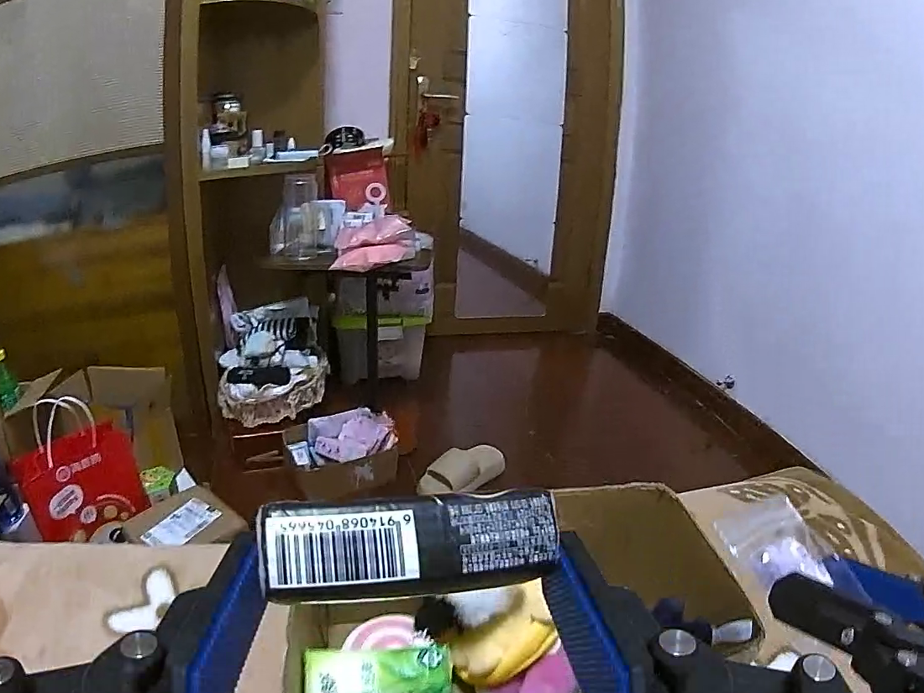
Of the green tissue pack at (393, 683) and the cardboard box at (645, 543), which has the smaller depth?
The green tissue pack
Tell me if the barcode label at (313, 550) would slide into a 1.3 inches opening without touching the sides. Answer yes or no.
Yes
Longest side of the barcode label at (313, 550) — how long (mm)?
29 millimetres
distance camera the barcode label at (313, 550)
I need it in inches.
4 inches
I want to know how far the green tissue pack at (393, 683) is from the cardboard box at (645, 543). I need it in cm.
21 centimetres
